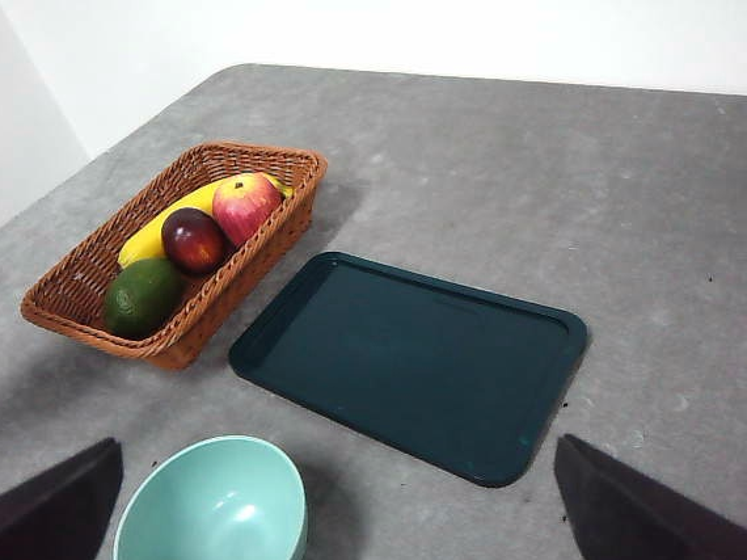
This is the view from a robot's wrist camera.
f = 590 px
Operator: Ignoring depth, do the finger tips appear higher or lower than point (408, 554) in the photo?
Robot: higher
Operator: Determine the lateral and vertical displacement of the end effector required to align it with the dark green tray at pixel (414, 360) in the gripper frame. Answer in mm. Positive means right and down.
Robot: 62, 136
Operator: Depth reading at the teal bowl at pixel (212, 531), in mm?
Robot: 399
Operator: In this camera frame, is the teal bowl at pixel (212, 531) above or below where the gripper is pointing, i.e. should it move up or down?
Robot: down
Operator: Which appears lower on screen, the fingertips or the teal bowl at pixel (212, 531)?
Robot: the teal bowl at pixel (212, 531)
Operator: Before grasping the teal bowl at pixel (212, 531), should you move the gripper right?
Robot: nope
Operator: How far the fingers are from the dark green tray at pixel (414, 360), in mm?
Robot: 358
